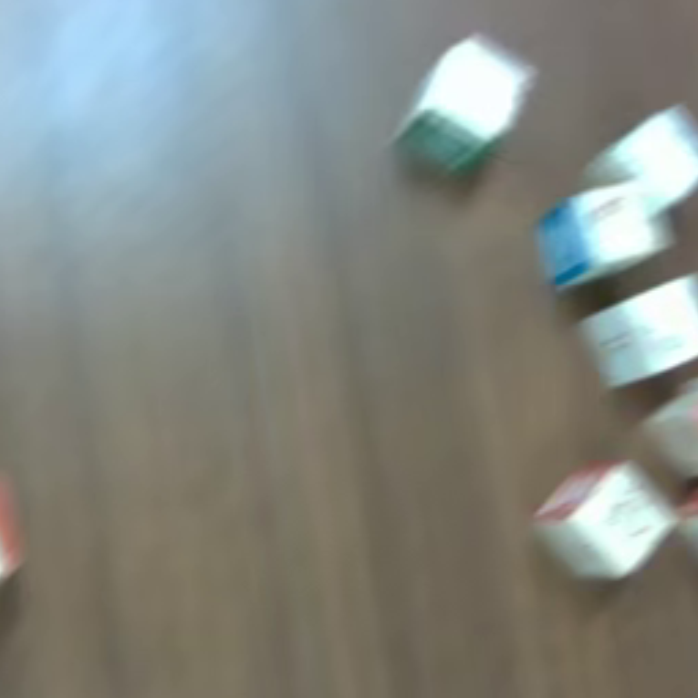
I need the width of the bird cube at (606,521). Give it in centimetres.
4.2 centimetres.
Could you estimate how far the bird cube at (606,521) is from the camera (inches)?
12.6 inches.
